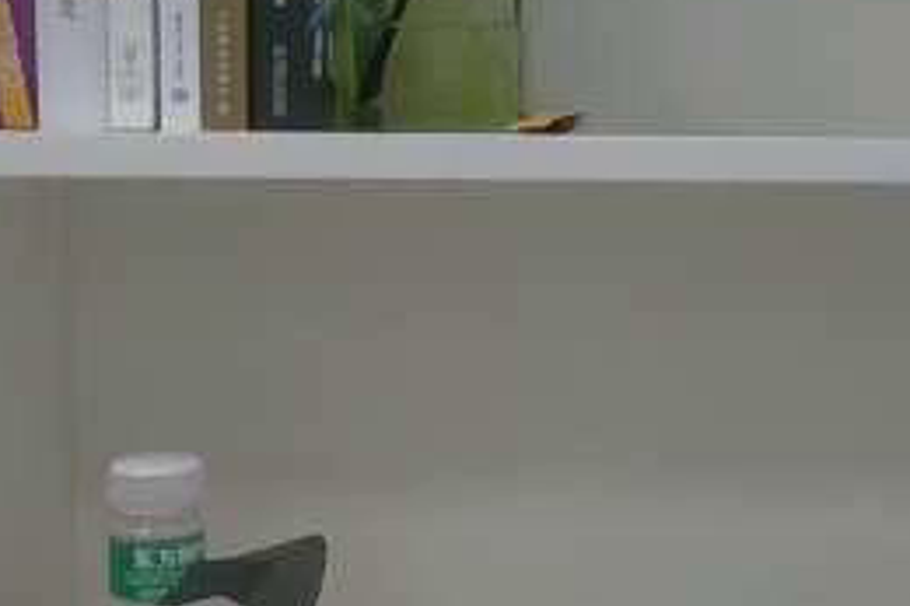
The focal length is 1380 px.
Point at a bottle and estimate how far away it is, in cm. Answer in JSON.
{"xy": [159, 492], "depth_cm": 58.1}
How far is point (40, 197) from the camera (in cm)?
73.2
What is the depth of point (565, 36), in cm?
78.9
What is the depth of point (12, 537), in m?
0.69
